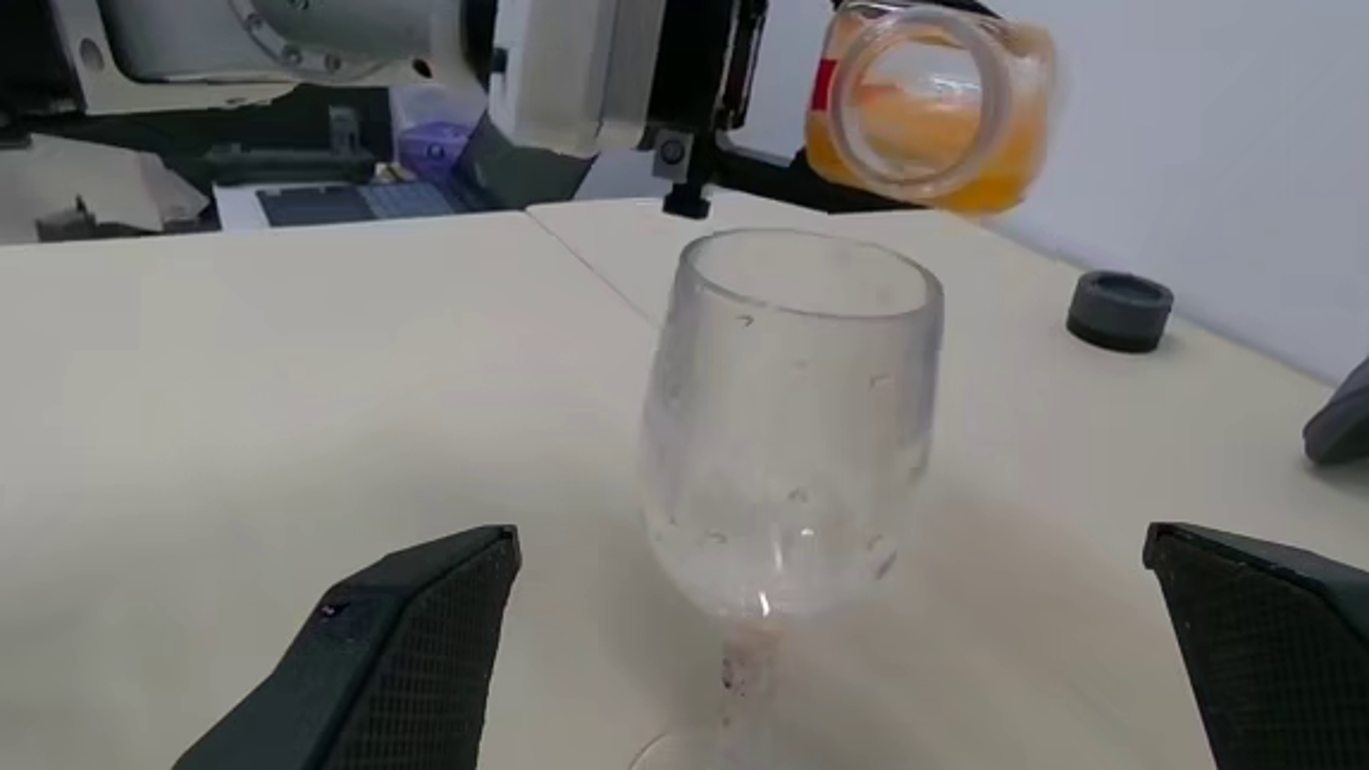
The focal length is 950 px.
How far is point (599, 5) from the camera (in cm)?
20.4
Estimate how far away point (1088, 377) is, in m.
0.573
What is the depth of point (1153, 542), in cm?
10.6
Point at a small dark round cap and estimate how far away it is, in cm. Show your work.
Location: (1122, 311)
Edges: (1074, 297), (1164, 327)
Span in pixels = √((1164 − 1074)² + (327 − 297)²) = 95 px
True span ≈ 5.9 cm
Distance = focal length × true span / span in pixels = 950 × 5.9 / 95 = 59.0 cm
